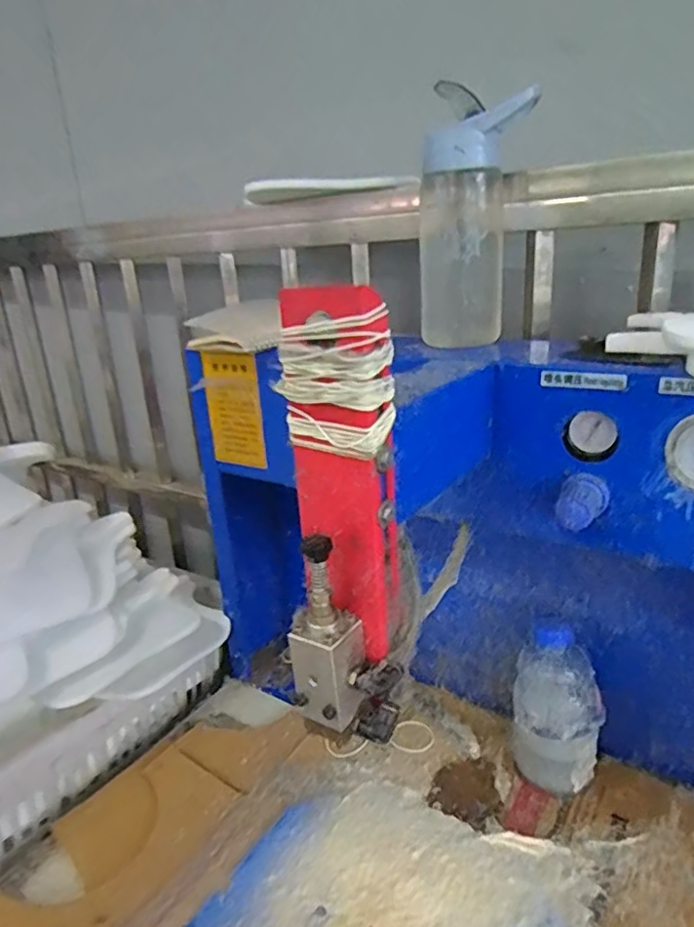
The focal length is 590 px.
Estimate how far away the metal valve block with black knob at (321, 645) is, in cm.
36.5
